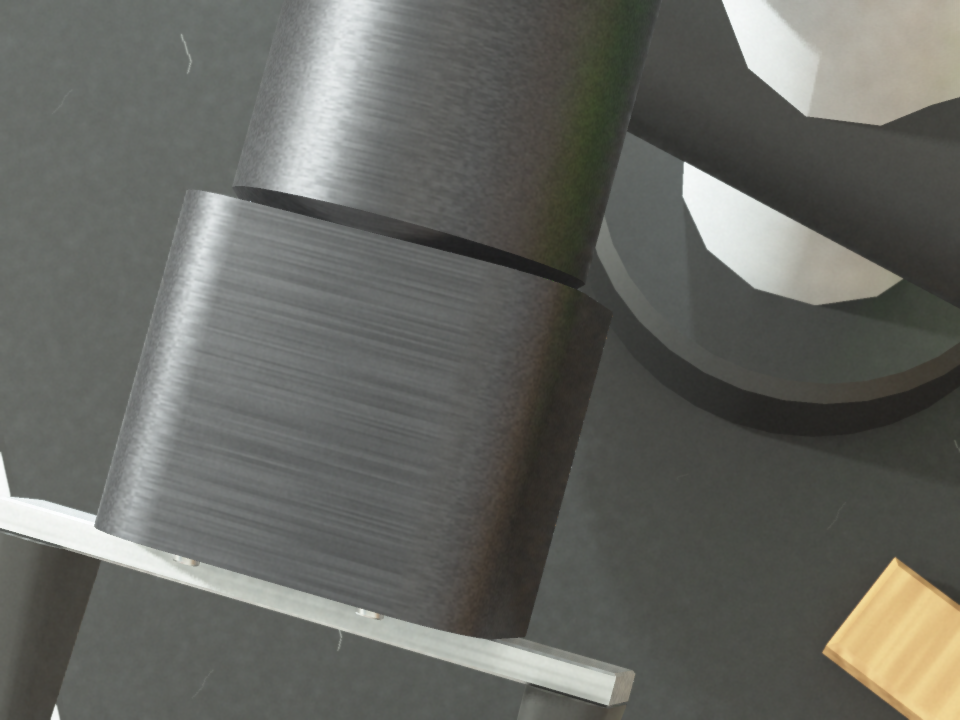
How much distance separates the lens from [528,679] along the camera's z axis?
0.444 m

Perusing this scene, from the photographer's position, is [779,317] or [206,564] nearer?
[206,564]

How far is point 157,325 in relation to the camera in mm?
448

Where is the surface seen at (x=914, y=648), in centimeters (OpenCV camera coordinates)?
(11.1, 7.3, 66.0)

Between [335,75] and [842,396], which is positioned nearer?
[335,75]

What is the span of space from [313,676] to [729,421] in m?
0.129

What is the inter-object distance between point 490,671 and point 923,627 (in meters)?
0.244

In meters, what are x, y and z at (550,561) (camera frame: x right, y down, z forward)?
(0.018, 0.053, 0.680)

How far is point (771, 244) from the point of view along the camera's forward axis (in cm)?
64.0

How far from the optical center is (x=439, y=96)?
1.424 feet

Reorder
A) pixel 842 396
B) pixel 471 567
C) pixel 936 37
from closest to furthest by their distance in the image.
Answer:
pixel 471 567, pixel 936 37, pixel 842 396

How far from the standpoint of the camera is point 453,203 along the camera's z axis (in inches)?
17.10

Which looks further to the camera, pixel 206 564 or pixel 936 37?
pixel 936 37

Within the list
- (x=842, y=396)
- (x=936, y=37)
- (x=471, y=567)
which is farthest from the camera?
(x=842, y=396)

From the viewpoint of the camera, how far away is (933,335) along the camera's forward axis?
664mm

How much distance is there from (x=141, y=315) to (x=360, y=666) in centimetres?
11.5

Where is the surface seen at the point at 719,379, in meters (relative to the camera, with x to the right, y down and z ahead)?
(0.061, 0.005, 0.664)

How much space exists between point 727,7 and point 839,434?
0.544 feet

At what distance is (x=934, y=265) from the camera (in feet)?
1.887

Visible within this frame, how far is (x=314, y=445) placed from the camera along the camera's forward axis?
435 millimetres

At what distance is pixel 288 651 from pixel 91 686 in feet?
0.168

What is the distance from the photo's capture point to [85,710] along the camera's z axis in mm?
666

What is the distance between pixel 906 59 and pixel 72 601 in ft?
0.646
